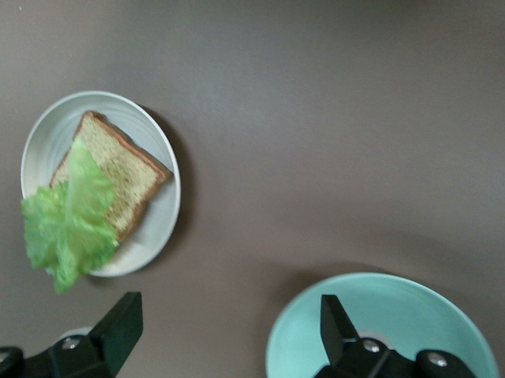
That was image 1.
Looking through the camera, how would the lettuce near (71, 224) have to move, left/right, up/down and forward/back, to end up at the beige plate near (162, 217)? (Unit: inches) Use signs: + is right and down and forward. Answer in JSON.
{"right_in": 3.6, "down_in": -0.2, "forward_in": 0.5}
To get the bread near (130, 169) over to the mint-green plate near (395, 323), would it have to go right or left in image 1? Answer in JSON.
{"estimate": "right"}
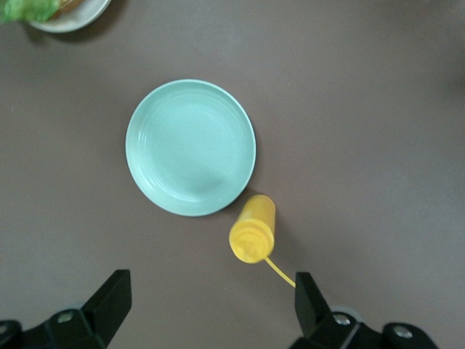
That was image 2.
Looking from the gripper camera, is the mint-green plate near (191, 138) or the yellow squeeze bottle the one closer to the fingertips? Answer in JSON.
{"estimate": "yellow squeeze bottle"}
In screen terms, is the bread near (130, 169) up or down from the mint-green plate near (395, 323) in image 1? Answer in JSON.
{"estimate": "up"}
